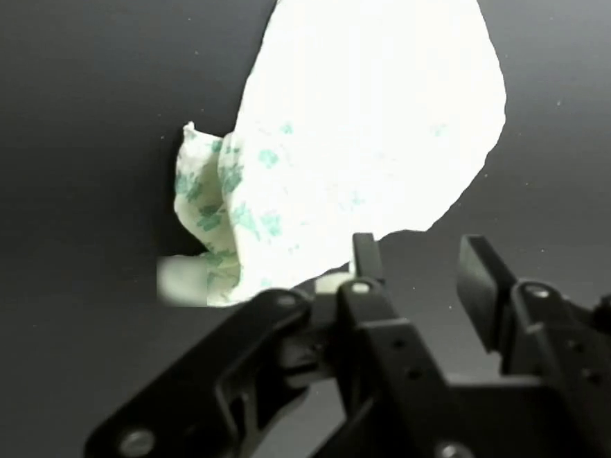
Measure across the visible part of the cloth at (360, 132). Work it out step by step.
True size ≈ 21.2 cm
Edges: (184, 132), (499, 132)
Size in pixels = 499 - 184 = 315 px
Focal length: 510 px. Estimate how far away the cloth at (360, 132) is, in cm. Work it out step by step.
Depth = focal length * true size / size in pixels = 510 * 21.2 / 315 = 34.3 cm
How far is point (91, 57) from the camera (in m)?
0.279
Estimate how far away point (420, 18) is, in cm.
31.3
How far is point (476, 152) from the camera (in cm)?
35.6
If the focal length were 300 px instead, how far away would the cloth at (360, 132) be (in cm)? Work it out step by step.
Depth = focal length * true size / size in pixels = 300 * 21.2 / 315 = 20.2 cm
